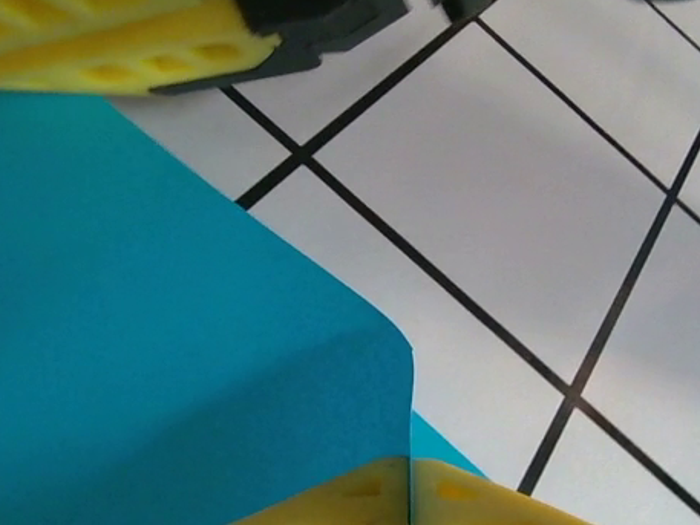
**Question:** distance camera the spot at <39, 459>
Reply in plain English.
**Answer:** I'd say 11.5 cm.

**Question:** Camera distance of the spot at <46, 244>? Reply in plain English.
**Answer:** Approximately 13.1 cm.

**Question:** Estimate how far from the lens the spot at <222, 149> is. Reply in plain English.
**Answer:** Roughly 16.1 cm.

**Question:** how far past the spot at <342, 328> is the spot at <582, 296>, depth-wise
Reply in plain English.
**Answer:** Looks like 3.7 cm.

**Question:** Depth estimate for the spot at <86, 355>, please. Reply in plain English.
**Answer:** Somewhere near 12.6 cm.

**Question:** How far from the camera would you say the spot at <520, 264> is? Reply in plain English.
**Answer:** Maybe 17.8 cm.

